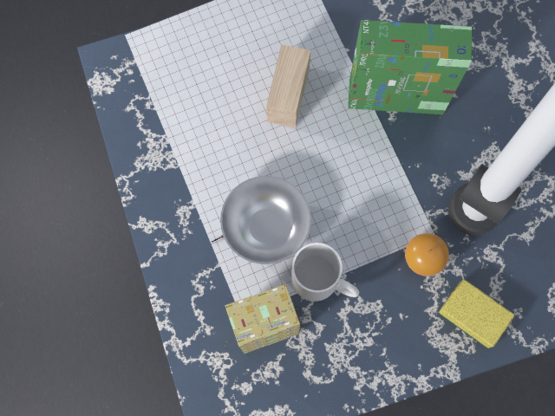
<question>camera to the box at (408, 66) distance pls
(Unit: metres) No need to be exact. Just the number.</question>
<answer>1.2</answer>
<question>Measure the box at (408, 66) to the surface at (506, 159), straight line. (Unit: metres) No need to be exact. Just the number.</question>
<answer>0.2</answer>
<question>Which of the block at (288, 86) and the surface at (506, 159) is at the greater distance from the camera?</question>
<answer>block at (288, 86)</answer>
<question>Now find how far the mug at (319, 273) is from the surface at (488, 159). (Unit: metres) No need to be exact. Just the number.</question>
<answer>0.3</answer>
